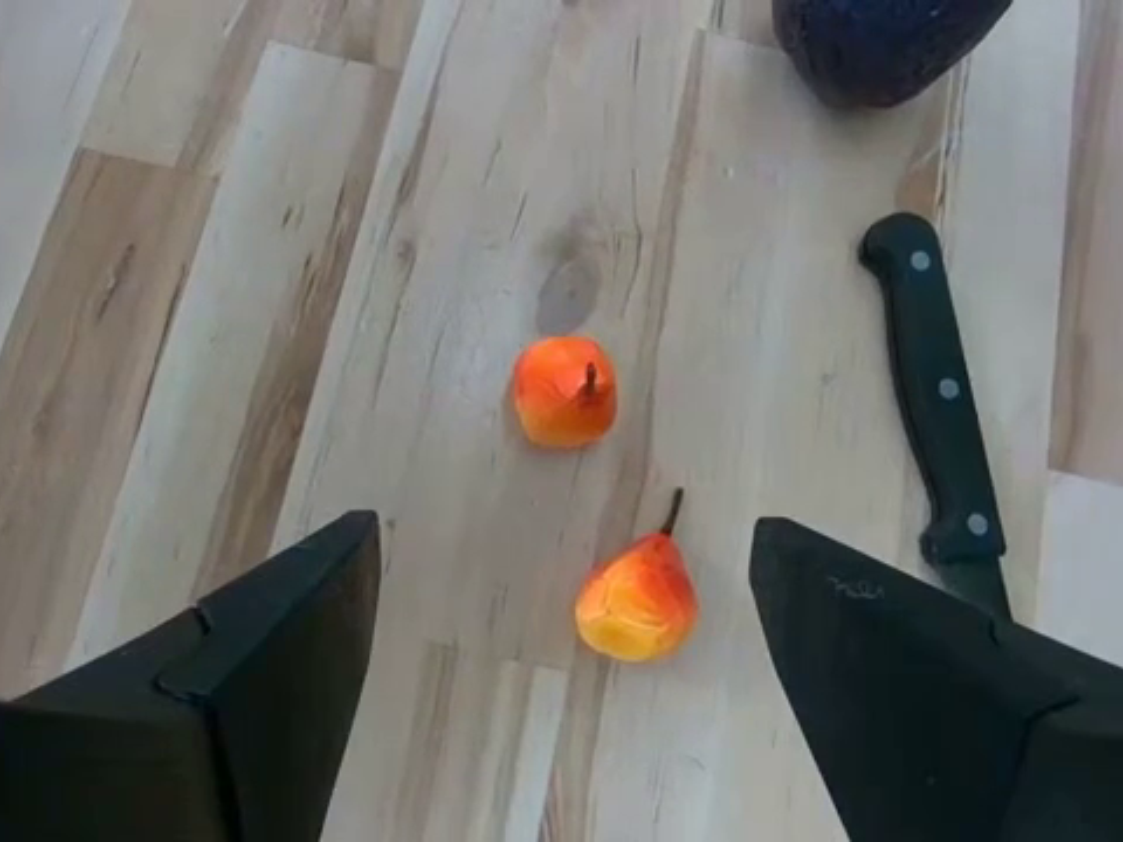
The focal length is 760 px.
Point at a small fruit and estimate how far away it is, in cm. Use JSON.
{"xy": [562, 373], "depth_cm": 19.7}
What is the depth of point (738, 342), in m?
0.230
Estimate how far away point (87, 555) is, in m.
0.204
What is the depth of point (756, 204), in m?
0.240
